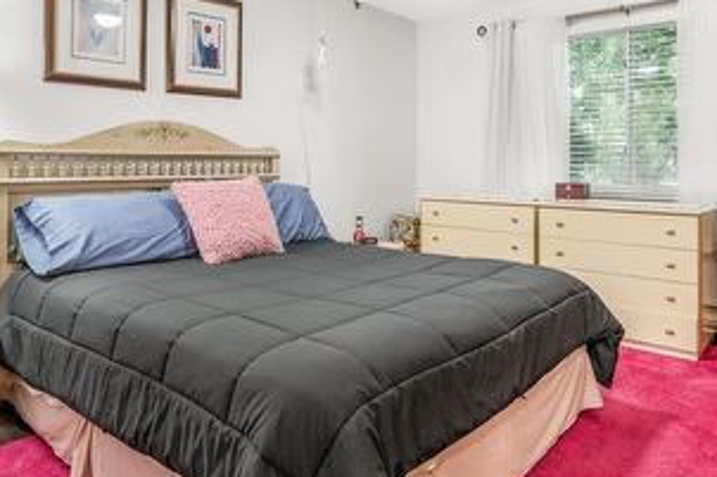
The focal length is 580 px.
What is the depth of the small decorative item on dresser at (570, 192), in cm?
414.8
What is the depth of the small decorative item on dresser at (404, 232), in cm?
486.9
